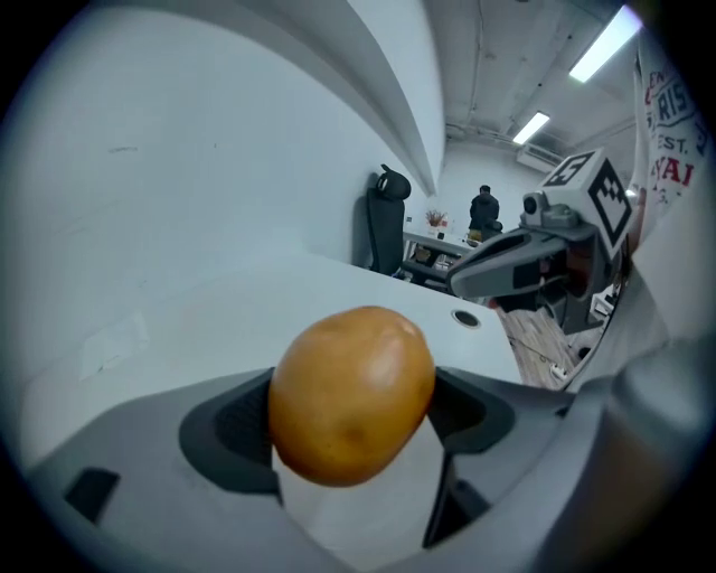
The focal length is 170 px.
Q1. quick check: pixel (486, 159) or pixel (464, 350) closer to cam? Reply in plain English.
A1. Pixel (464, 350) is closest.

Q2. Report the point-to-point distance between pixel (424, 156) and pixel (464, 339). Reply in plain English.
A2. My estimate is 1668 mm.

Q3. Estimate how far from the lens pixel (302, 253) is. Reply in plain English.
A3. It's 527 mm away.

